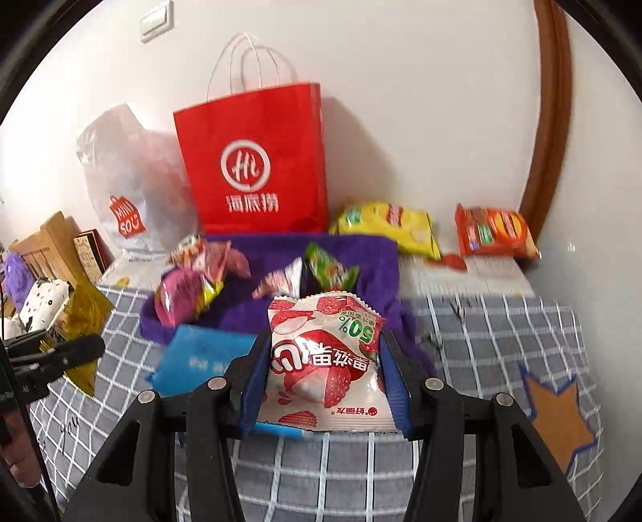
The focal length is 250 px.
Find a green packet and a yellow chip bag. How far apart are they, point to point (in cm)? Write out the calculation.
Green packet: pixel (333, 276), depth ≈ 31.9 cm
Yellow chip bag: pixel (406, 227), depth ≈ 40.4 cm
Gap across the image ≈ 15.2 cm
Depth gap = 40.4 - 31.9 = 8.5 cm
Distance = √(gap across the image² + depth gap²) = √(15.2² + 8.5²) = 17.4 cm
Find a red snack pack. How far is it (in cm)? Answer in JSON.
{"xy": [324, 385], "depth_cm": 9.4}
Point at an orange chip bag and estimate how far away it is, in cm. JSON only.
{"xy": [484, 231], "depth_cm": 39.0}
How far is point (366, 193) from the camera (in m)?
0.466
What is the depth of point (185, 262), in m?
0.298
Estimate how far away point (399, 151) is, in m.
0.410
